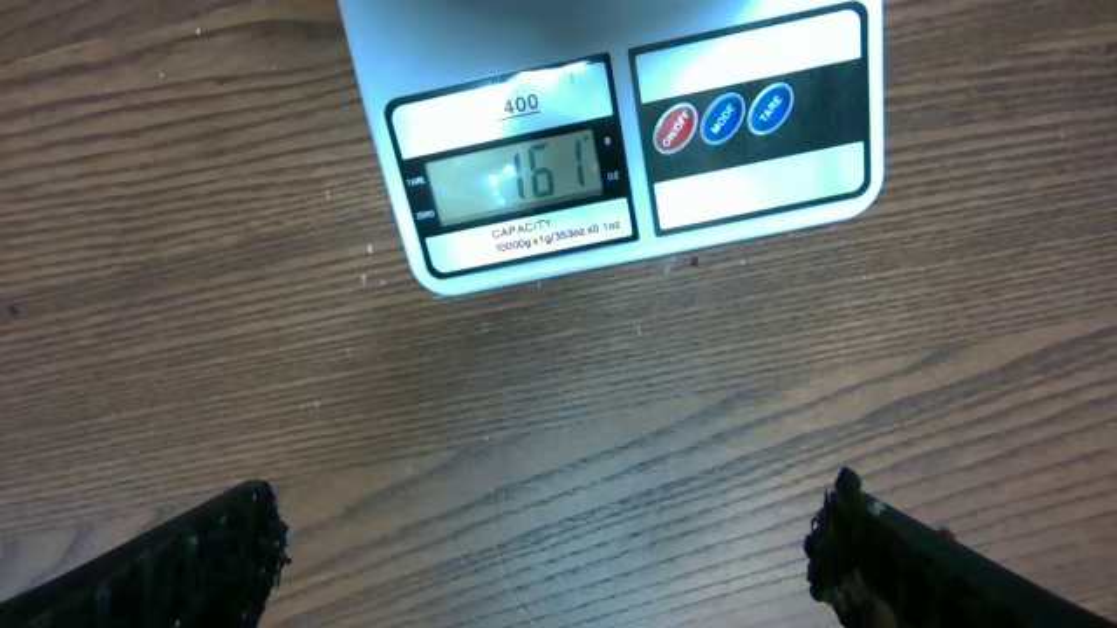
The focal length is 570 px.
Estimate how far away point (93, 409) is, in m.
0.211
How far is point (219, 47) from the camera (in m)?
0.184
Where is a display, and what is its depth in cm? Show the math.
Position in the image: (510, 180)
Edge pixels: (435, 195), (597, 161)
Span in the image = √((597 - 435)² + (195 - 161)²) = 166 px
Actual span ≈ 5.1 cm
Depth = focal length × actual span / span in the image = 570 × 5.1 / 166 = 17.5 cm
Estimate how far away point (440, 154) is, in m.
0.172
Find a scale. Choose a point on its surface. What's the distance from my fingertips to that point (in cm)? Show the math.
Where the fingertips would meet: at (555, 515), depth ≈ 9.5 cm
Scale: at (611, 131), depth ≈ 17.0 cm
Ahead = object depth - fingertip depth = 17.0 - 9.5 = 7.5 cm
Right of the fingertips ≈ 1.6 cm
Down from the fingertips ≈ -8.9 cm
Straight-line distance = √(ahead² + right² + down²) = √(7.5² + 1.6² + (-8.9)²) = 11.7 cm
